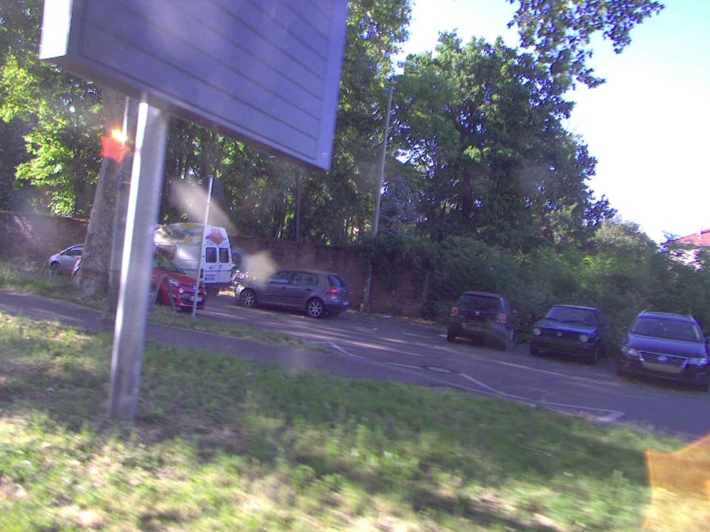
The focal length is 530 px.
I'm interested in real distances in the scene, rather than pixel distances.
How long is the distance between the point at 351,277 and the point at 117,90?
17936 mm

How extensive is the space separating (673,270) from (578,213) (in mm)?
47976

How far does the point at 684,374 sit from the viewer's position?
11436 mm

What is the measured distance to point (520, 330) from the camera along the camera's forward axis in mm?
18694

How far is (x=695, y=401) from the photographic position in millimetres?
10809

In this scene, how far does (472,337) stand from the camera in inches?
575

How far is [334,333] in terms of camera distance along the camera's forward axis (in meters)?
14.1

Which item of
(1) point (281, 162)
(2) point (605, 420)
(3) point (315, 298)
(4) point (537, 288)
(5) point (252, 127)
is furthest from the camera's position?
(4) point (537, 288)

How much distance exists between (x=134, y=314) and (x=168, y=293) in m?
8.81

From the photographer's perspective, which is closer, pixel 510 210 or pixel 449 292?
pixel 449 292

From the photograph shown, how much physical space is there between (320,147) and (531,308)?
14.9 m

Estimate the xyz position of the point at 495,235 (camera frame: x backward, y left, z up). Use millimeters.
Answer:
(-38896, -10105, 2092)

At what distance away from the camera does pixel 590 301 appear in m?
18.4

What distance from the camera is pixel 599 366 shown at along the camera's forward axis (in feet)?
45.5

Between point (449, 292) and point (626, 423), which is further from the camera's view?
point (449, 292)

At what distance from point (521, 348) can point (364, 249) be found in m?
7.39

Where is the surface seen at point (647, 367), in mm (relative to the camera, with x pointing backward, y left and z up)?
(-11588, -6176, -2080)

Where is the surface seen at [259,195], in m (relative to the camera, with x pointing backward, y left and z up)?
(-27.47, 5.04, 3.54)

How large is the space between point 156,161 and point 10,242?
1237 inches

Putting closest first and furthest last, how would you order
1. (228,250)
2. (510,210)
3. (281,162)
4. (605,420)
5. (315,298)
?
(281,162) < (605,420) < (315,298) < (228,250) < (510,210)

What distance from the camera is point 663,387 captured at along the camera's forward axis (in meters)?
11.9

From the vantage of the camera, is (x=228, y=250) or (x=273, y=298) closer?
(x=273, y=298)

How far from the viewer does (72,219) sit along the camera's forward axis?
29521 mm
